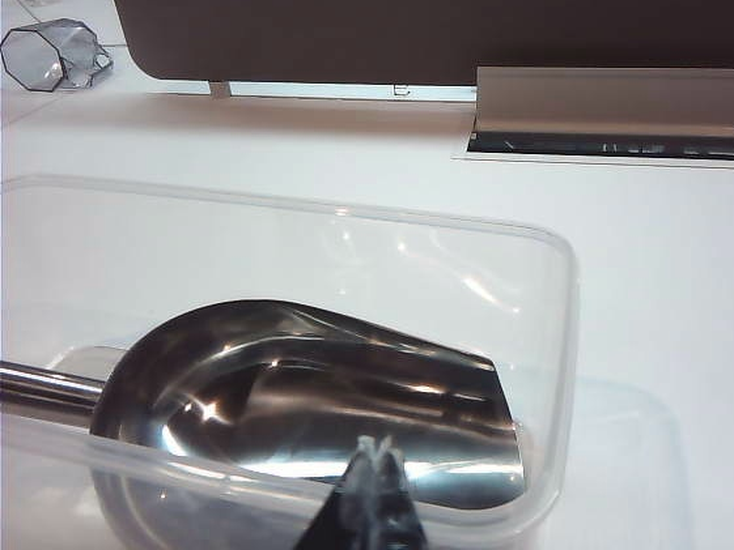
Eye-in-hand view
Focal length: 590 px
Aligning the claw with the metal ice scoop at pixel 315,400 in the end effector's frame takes 4.1 centimetres to the left and 11.2 centimetres down.
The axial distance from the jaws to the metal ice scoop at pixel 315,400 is 11.7 centimetres.
